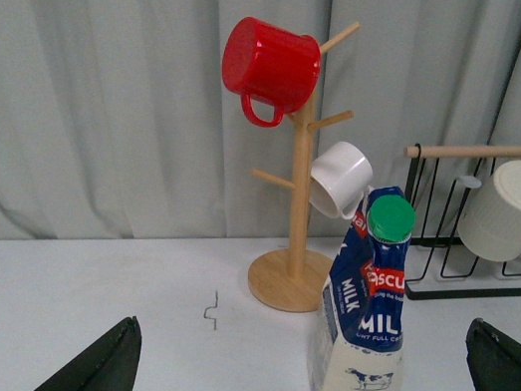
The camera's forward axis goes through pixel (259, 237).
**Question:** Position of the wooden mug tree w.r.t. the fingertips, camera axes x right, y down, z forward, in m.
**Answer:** (0.027, 0.029, 0.414)

